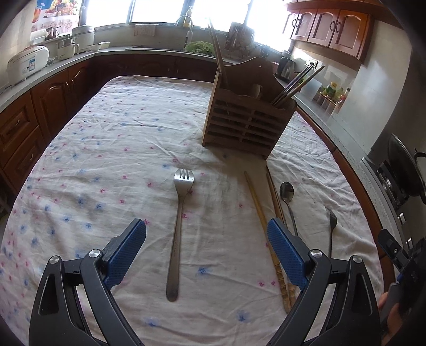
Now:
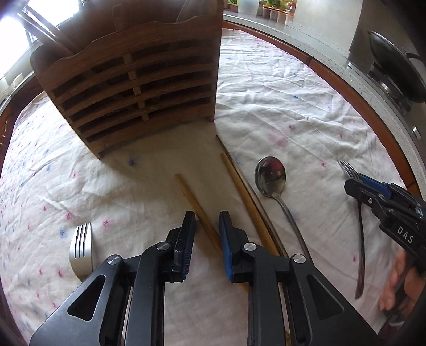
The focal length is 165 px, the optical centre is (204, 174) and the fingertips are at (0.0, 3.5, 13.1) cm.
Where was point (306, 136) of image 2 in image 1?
[310, 186]
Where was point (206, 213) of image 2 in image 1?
[255, 192]
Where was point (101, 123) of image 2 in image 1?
[221, 129]
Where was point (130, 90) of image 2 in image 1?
[244, 124]
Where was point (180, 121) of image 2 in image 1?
[251, 151]
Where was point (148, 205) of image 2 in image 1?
[228, 177]
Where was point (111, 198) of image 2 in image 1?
[209, 165]
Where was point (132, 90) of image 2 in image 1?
[245, 125]
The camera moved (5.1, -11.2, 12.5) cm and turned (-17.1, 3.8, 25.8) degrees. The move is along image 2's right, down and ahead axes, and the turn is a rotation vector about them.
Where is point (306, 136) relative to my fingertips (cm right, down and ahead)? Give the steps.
In image 1: (310, 186)
Lens distortion: large, but it mostly cancels out here
With the camera's turn undone = (310, 186) rotated by (17.1, -3.8, -25.8) degrees = (285, 91)
Disparity in y = 91 - 136 = -45 px
Pixels from centre = 91 - 174 = -83 px
Depth = (focal length × move down - pixels from centre × move ahead) / disparity = (165 × (-11.2) - (-83) × 12.5) / (-45) = (-1848 - (-1037.5)) / (-45) = -810.5 / (-45) = 18.0 cm
Right of the camera ≈ 13.2 cm
Down from the camera ≈ -5.0 cm
Offset = (right, down, depth) - fingertips = (13.2, -5.0, 18.0) - (0.0, 3.5, 13.1) = (13.2, -8.5, 4.9) cm
Between the fingers? no
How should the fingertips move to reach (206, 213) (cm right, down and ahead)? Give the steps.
In image 1: (255, 192)
Lens distortion: small
With the camera's turn undone = (255, 192) rotated by (17.1, -3.8, -25.8) degrees = (237, 122)
Disparity in y = 122 - 213 = -91 px
Pixels from centre = 122 - 174 = -52 px
Depth = (focal length × move down - pixels from centre × move ahead) / disparity = (165 × (-11.2) - (-52) × 12.5) / (-91) = (-1848 - (-650)) / (-91) = -1198 / (-91) = 13.2 cm
Right of the camera = (x - centre x) × depth / focal length = (206 - 204) × 13.2 / 165 = 0.2 cm
Down from the camera = (y - centre y) × depth / focal length = (213 - 174) × 13.2 / 165 = 3.1 cm
Offset = (right, down, depth) - fingertips = (0.2, 3.1, 13.2) - (0.0, 3.5, 13.1) = (0.2, -0.4, 0.1) cm
Between the fingers? yes
